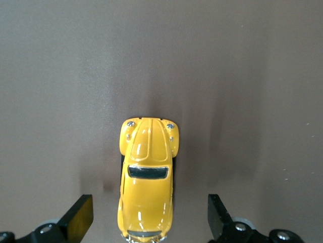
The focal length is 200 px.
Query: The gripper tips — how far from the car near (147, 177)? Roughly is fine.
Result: 1 inch from the fingertips.
